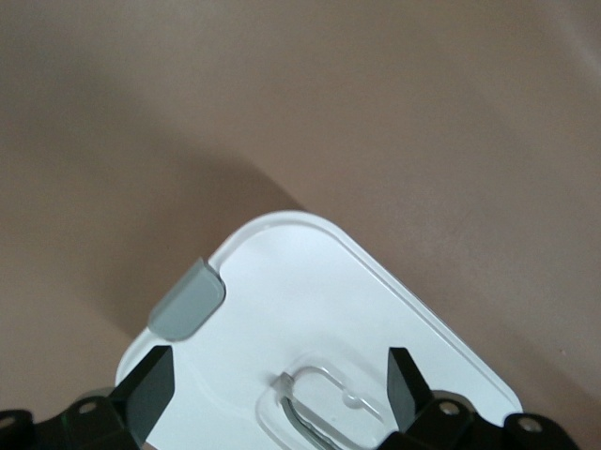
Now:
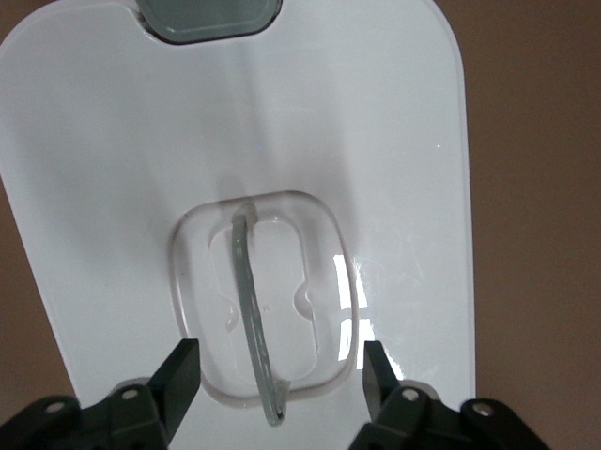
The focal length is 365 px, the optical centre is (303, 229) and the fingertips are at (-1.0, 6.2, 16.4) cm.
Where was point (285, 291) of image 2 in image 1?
[337, 402]
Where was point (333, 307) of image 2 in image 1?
[370, 390]
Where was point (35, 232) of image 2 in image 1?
out of view
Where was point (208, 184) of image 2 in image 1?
[256, 384]
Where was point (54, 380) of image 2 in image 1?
out of view
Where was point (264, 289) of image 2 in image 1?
[325, 410]
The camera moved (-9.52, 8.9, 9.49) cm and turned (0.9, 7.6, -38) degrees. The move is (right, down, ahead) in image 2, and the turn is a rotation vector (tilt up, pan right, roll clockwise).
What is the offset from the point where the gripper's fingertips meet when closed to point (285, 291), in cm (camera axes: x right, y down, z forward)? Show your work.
Same point in image 1: (337, 402)
Lens distortion: small
With the camera's turn undone = (337, 402) rotated by (-0.9, -7.6, 38) degrees = (174, 380)
Disparity in x = 174 - 285 = -111 px
Pixels from centre = 174 - 303 = -129 px
Depth = (focal length * move right - pixels from centre * move ahead) / disparity = (365 * (-9.52) - (-129) * 9.49) / (-111) = (-3474.8 - (-1224.21)) / (-111) = -2250.59 / (-111) = 20.3 cm
Right of the camera = (x - centre x) * depth / focal length = (285 - 303) * 20.3 / 365 = -1.0 cm
Down from the camera = (y - centre y) * depth / focal length = (291 - 229) * 20.3 / 365 = 3.4 cm
From the fingertips = (right, down, depth) - fingertips = (-1.0, 3.4, 20.3) - (-1.0, 6.2, 16.4) = (0.0, -2.8, 3.9) cm
Between the fingers? no
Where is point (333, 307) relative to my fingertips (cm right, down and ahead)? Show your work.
Same point in image 1: (370, 390)
Lens distortion: small
With the camera's turn undone = (370, 390) rotated by (-0.9, -7.6, 38) degrees = (209, 389)
Disparity in x = 209 - 333 = -124 px
Pixels from centre = 209 - 303 = -94 px
Depth = (focal length * move right - pixels from centre * move ahead) / disparity = (365 * (-9.52) - (-94) * 9.49) / (-124) = (-3474.8 - (-892.06)) / (-124) = -2582.74 / (-124) = 20.8 cm
Right of the camera = (x - centre x) * depth / focal length = (333 - 303) * 20.8 / 365 = 1.7 cm
Down from the camera = (y - centre y) * depth / focal length = (307 - 229) * 20.8 / 365 = 4.4 cm
From the fingertips = (right, down, depth) - fingertips = (1.7, 4.4, 20.8) - (-1.0, 6.2, 16.4) = (2.7, -1.8, 4.4) cm
Between the fingers? no
